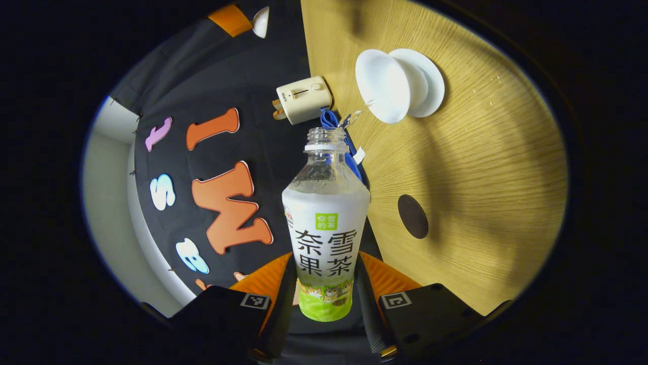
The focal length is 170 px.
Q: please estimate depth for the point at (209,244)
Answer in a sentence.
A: In this image, the depth of the point at (209,244) is roughly 52.4 centimeters.
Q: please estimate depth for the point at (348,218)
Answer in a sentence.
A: In this image, the depth of the point at (348,218) is roughly 8.5 centimeters.
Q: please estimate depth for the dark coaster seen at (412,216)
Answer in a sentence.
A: In this image, the depth of the dark coaster seen at (412,216) is roughly 26.2 centimeters.
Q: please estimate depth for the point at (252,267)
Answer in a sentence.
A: In this image, the depth of the point at (252,267) is roughly 52.6 centimeters.
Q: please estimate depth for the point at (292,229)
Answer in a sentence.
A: In this image, the depth of the point at (292,229) is roughly 9.5 centimeters.
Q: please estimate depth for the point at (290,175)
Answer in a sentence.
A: In this image, the depth of the point at (290,175) is roughly 57.3 centimeters.
